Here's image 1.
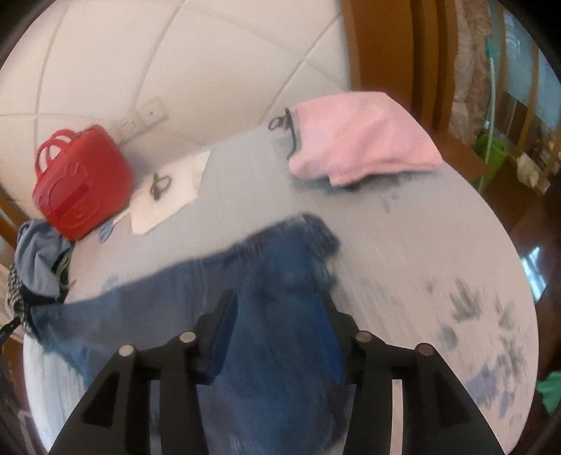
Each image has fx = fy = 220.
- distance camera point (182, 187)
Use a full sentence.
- Point (182, 187) appears at a camera distance of 17.4 inches.
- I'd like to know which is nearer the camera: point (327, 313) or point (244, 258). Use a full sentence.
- Measured from the camera, the closer of point (327, 313) and point (244, 258) is point (327, 313).
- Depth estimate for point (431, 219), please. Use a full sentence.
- The camera depth at point (431, 219) is 10.5 inches.
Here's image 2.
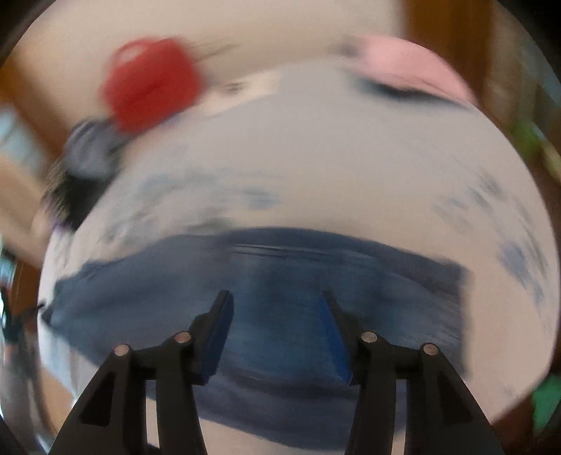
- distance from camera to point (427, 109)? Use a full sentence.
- The camera depth at point (427, 109) is 11.9 inches.
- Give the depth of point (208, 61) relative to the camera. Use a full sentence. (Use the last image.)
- From the lens, point (208, 61) is about 22.2 inches away.
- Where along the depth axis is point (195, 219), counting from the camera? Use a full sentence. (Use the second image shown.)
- From where the picture was taken, point (195, 219) is about 12.0 inches away.
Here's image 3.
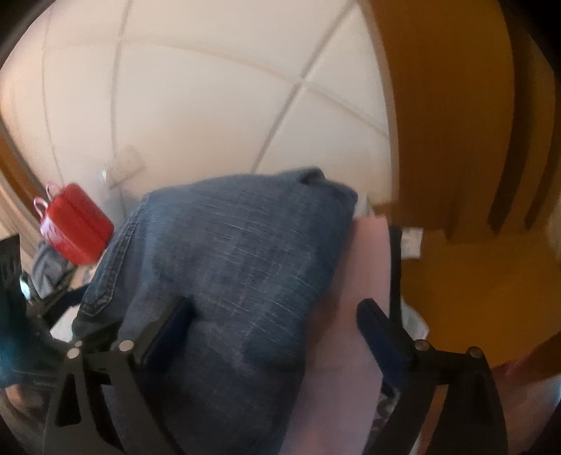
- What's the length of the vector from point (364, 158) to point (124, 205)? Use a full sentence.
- From point (364, 158) to point (124, 205) it is 31.3 inches.
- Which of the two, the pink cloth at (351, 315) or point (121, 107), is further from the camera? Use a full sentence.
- Of the pair the pink cloth at (351, 315) and point (121, 107), the one farther out is point (121, 107).
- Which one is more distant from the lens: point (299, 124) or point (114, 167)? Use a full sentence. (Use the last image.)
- Given point (299, 124) and point (114, 167), the farther one from the lens is point (114, 167).
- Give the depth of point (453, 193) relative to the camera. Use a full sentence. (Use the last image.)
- The camera sees point (453, 193) at a depth of 11.7 inches.
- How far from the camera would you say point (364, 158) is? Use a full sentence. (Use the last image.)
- The camera sees point (364, 158) at a depth of 15.8 inches.
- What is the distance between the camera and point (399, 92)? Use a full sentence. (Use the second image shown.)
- The distance between the lens and point (399, 92) is 13.6 inches.
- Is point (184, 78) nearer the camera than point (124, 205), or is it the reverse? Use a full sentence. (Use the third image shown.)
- Looking at point (184, 78) and point (124, 205), what sits nearer the lens is point (184, 78).
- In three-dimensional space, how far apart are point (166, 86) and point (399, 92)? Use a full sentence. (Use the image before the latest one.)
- Taking depth into account, point (166, 86) and point (399, 92) are 23.4 inches apart.
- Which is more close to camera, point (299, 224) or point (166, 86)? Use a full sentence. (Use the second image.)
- Between point (299, 224) and point (166, 86), the lens is nearest to point (299, 224).
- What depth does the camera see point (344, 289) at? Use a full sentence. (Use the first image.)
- The camera is separated from point (344, 289) by 9.7 inches.
